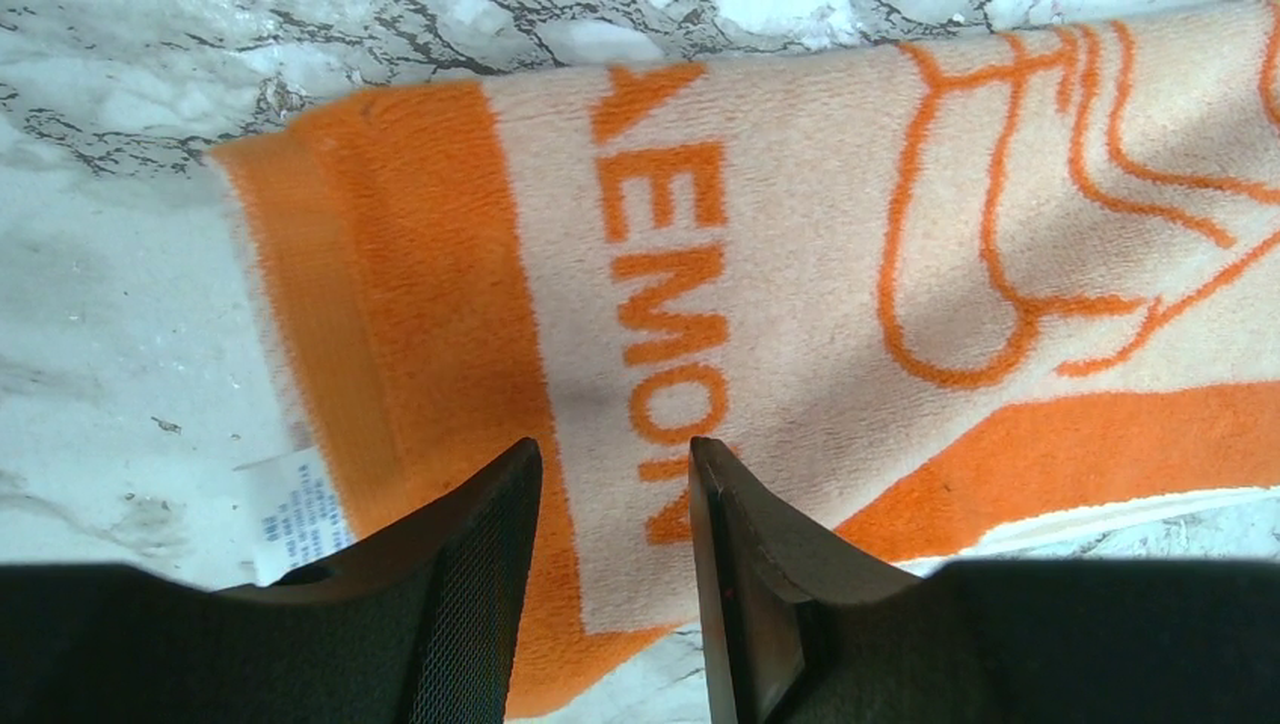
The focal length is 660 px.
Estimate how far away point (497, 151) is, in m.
0.140
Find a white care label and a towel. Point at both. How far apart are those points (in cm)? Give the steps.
White care label: at (295, 506), depth: about 16.9 cm
Towel: at (891, 263), depth: about 17.1 cm
Gap in the image plane: about 16.8 cm
Depth gap = 17.1 - 16.9 = 0.2 cm
Distance = sqrt(gap in the image plane^2 + depth gap^2) = sqrt(16.8^2 + 0.2^2) = 16.8 cm
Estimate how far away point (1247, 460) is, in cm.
23.3
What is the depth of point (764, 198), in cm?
15.6
